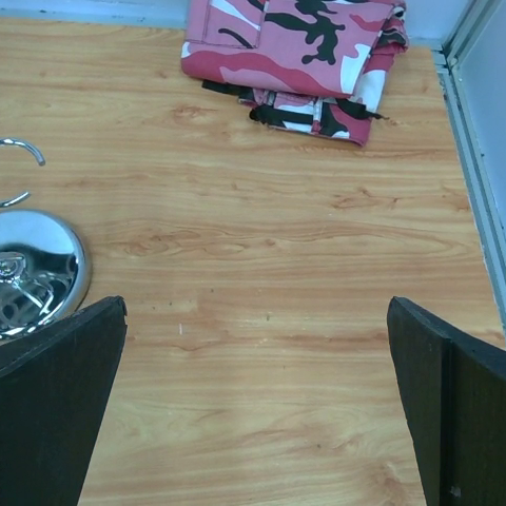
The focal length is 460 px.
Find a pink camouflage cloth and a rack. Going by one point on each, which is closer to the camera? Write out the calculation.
Pink camouflage cloth: pixel (297, 55), depth ≈ 55.4 cm
Rack: pixel (12, 278), depth ≈ 43.9 cm
Depths: 43.9 < 55.4
Closer to the camera: rack
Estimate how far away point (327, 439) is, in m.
0.44
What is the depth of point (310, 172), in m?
0.56
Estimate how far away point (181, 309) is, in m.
0.47
